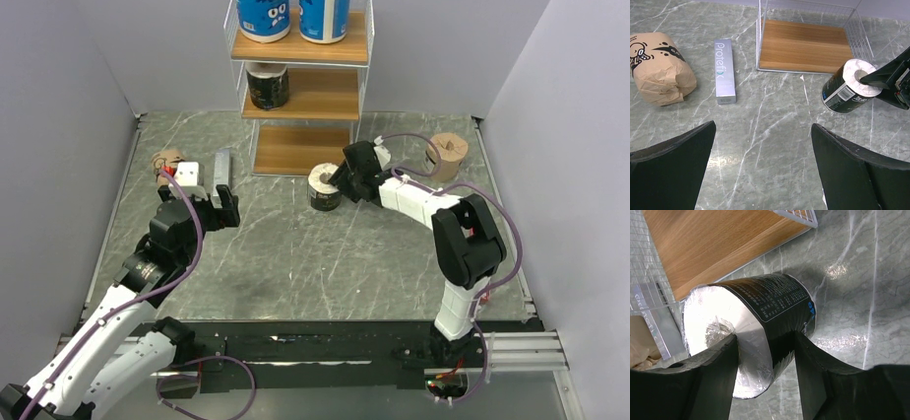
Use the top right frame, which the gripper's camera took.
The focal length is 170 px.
By how much should the gripper move forward to bring its tips level with the flat silver-grey carton at pixel x=724, y=70 in metres? Answer: 0.240 meters.
Which direction and how far sideways to align the fingertips with the flat silver-grey carton at pixel x=724, y=70 in metres? Answer: Left: 0.103 meters.
